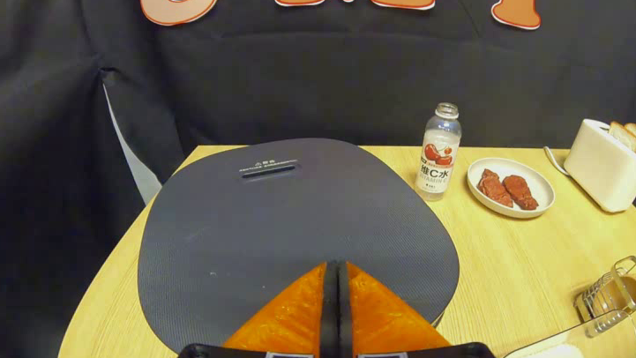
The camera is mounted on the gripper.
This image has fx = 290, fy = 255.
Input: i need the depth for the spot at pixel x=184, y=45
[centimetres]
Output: Maybe 62.1 centimetres.
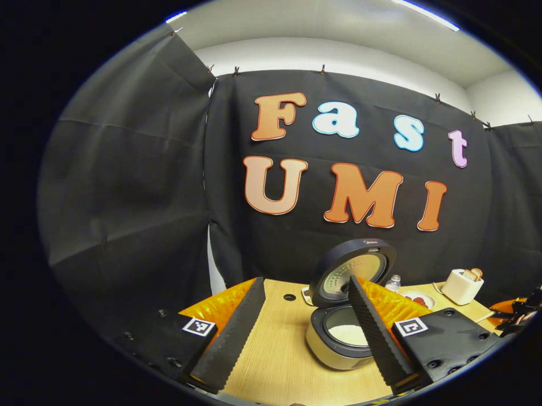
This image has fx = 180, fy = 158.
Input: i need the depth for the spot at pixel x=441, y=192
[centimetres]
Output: Maybe 65.9 centimetres.
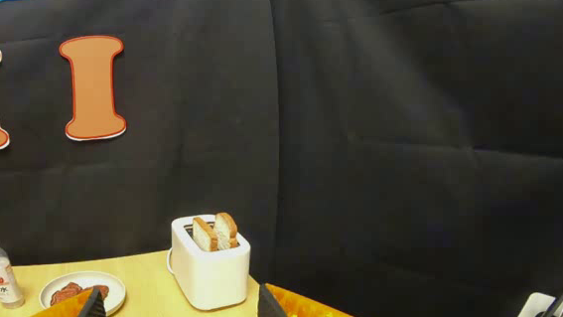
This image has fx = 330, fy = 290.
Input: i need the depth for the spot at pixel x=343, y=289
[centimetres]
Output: Maybe 88.3 centimetres.
